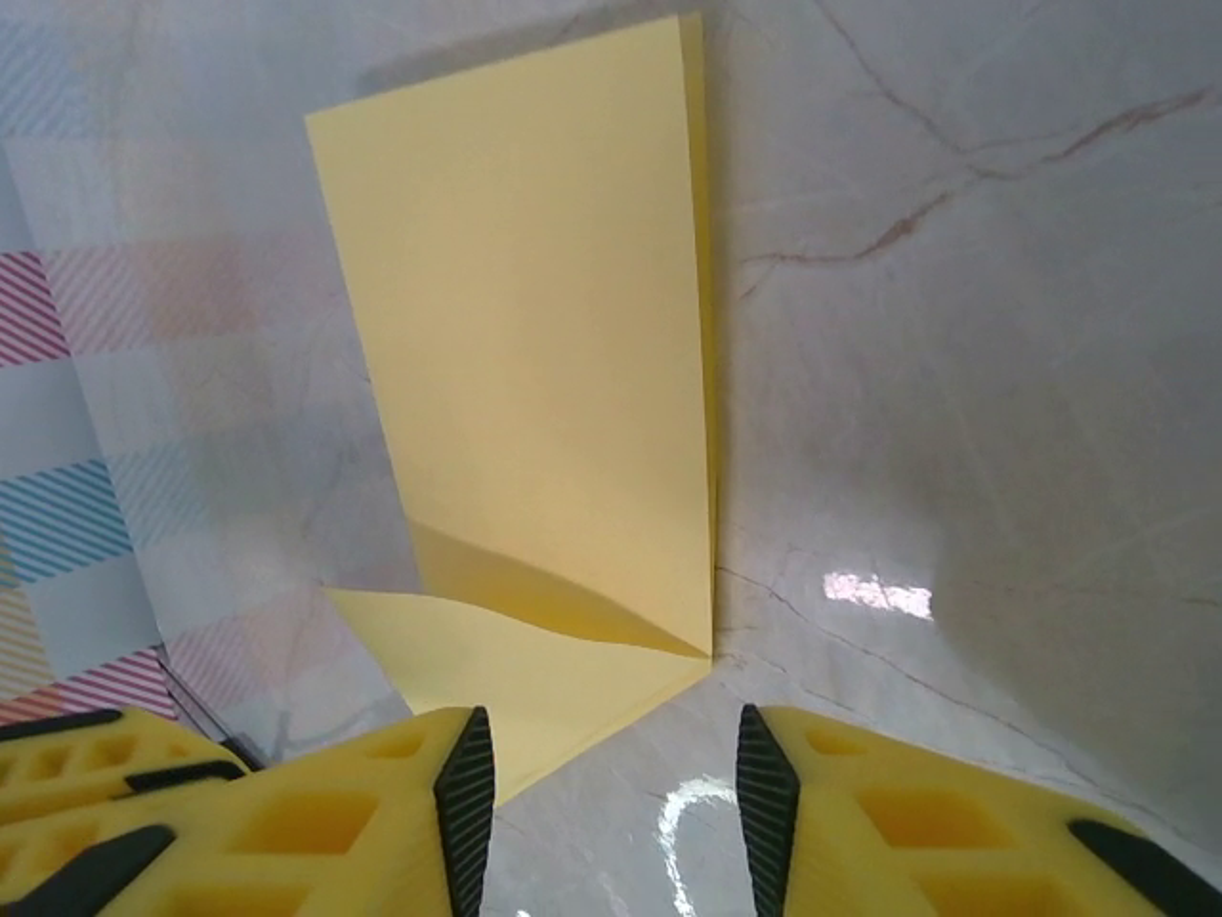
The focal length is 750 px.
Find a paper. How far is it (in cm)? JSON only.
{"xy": [516, 201], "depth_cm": 13.2}
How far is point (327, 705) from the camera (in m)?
0.317
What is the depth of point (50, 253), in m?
0.520
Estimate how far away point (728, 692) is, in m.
0.132
